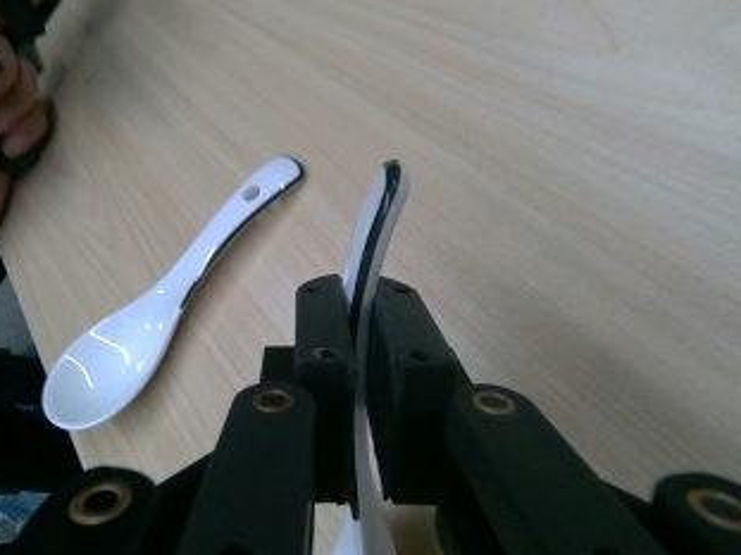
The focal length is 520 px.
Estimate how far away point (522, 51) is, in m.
0.16
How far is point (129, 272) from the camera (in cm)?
23.4
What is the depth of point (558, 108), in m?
0.15
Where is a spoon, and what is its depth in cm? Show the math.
Position in the image: (106, 368)
Edge pixels: (52, 421), (301, 172)
Span in pixels = √((301 - 52)² + (421 - 172)²) = 352 px
True span ≈ 13.3 cm
Distance = focal length · true span / span in pixels = 520 · 13.3 / 352 = 19.6 cm
